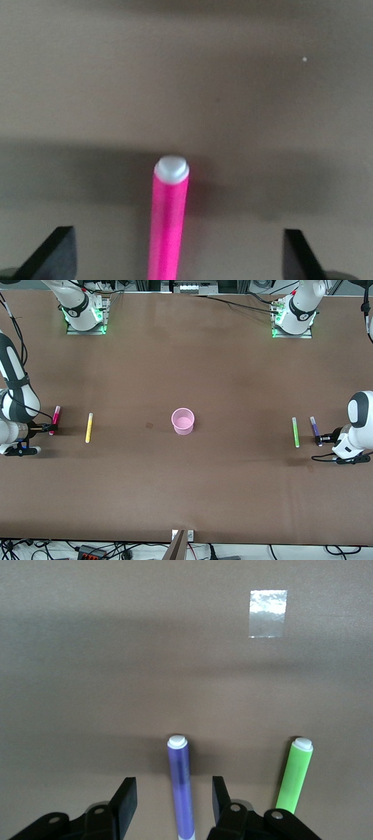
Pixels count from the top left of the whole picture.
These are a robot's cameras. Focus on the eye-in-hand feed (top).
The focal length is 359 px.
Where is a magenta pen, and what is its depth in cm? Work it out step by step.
Position in the image: (166, 246)
Edge pixels: (150, 240), (181, 243)
Span in the image = √((181 − 150)² + (243 − 240)²) = 31 px
Actual span ≈ 1.6 cm
Distance from the camera = focal length × actual span ÷ span in the image = 359 × 1.6 ÷ 31 = 18.5 cm
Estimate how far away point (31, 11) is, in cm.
13.7
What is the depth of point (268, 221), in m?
0.182
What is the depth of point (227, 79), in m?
0.148
